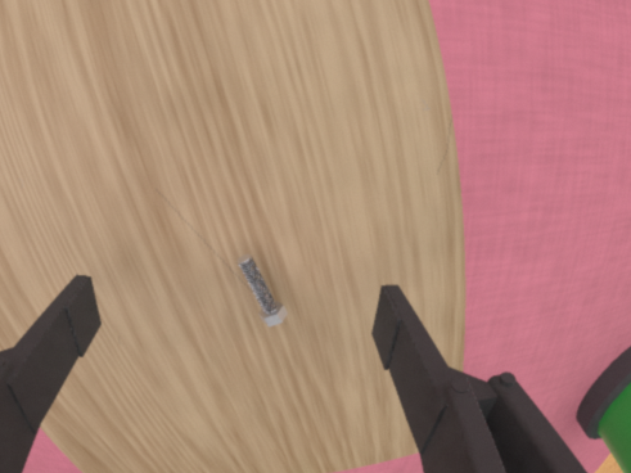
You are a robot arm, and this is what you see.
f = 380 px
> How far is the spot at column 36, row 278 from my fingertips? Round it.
Estimated at 4 inches.
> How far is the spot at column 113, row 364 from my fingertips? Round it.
Estimated at 3 inches.
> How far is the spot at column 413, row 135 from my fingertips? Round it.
Estimated at 4 inches.
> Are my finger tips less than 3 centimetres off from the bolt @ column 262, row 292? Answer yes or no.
Yes
